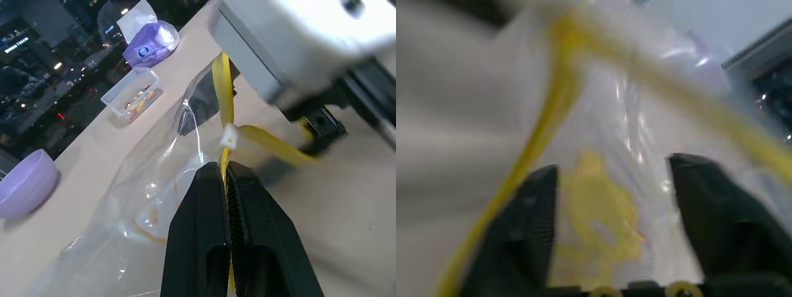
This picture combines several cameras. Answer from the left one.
Taking depth into account, pixel 370,234 and pixel 315,28 are 12.0 centimetres apart.
The distance from the camera to pixel 318,234 comes out to 14.6 centimetres.
Pixel 271,64 is at a depth of 7.5 centimetres.
As the crow flies, pixel 271,64 to pixel 318,234 is 11.6 centimetres.
From where the picture was taken, pixel 71,180 is about 43.2 centimetres away.
Pixel 303,25 and pixel 71,180 sit about 45.3 centimetres from each other.
Depth comparison of pixel 315,28 and pixel 370,234: the farther is pixel 370,234.
